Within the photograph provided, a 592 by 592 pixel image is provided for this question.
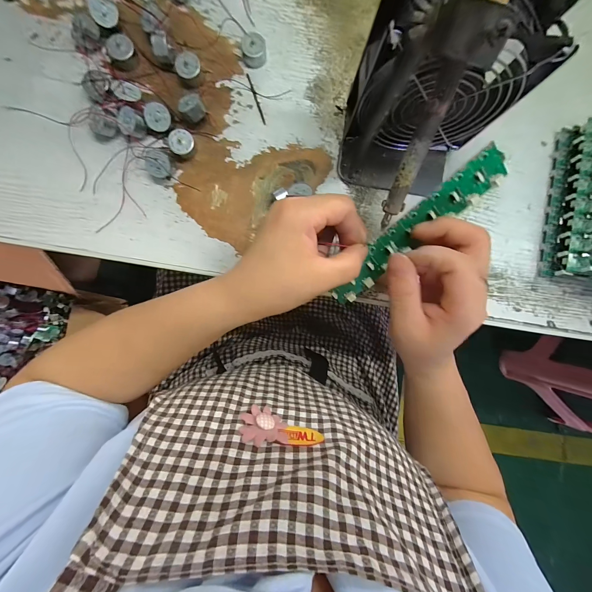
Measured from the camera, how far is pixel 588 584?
38.97 inches

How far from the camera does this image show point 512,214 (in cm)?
28.5

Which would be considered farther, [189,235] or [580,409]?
[580,409]

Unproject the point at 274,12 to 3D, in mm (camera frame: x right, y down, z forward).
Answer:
(-22, -289, 271)

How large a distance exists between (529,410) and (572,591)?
2.340ft

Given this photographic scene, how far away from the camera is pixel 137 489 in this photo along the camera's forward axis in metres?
0.154

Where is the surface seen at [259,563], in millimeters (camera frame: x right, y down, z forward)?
(-18, 128, 128)

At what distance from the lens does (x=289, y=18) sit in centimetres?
27.2

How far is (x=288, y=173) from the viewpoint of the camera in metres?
0.274

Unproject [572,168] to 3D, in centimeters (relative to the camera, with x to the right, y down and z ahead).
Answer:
(28.5, -13.2, 27.4)

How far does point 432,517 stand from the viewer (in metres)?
0.195

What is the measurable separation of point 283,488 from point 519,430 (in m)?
1.337

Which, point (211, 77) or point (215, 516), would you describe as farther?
point (211, 77)

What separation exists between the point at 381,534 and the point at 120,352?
22.4 cm

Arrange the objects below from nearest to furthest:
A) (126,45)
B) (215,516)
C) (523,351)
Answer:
(215,516) < (126,45) < (523,351)

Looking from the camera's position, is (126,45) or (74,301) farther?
(74,301)

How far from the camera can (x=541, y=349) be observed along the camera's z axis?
91.7 cm

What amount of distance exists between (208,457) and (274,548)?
67 mm

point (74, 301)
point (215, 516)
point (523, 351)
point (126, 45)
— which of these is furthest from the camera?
point (523, 351)

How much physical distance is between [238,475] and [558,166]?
420 mm

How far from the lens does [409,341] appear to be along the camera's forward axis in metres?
0.213

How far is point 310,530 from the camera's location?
0.144 meters

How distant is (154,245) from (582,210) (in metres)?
0.431
